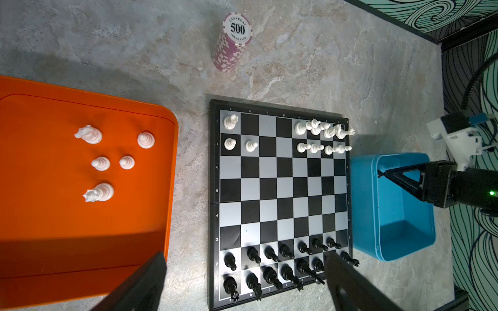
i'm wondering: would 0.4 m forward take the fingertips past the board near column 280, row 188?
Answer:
Yes.
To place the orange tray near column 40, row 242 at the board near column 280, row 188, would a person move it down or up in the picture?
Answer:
up
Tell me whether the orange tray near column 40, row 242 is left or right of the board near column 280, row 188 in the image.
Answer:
left
